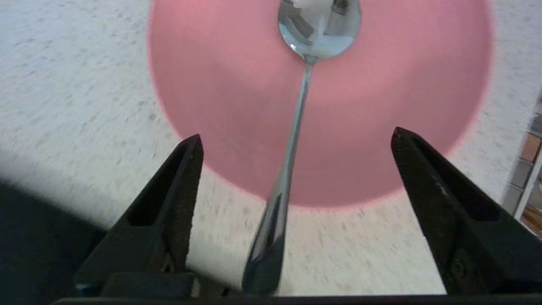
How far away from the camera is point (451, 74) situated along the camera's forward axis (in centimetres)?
16.4

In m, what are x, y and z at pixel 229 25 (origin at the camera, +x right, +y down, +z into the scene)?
(-0.025, -0.078, 0.163)

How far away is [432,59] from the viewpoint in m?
0.169

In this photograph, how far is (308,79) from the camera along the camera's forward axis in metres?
0.172

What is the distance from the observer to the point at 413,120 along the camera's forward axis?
16.9 cm

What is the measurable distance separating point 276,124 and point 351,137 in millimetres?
48

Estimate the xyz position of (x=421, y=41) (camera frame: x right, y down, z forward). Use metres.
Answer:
(0.094, -0.072, 0.171)

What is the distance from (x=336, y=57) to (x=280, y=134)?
0.199 ft

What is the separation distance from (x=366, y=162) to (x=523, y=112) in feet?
0.372

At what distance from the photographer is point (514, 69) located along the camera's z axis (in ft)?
0.588

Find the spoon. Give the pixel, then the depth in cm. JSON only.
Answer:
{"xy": [318, 34], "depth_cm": 16.6}

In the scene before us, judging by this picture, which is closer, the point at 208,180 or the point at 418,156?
the point at 418,156

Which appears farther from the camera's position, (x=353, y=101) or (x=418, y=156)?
(x=353, y=101)

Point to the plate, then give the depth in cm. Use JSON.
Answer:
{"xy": [402, 97], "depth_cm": 17.1}

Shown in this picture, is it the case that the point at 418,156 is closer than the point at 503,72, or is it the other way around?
the point at 418,156

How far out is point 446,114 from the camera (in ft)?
0.533

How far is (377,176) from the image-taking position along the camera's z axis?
0.162 metres

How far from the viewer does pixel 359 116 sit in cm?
17.3

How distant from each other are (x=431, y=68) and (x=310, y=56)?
0.248 feet
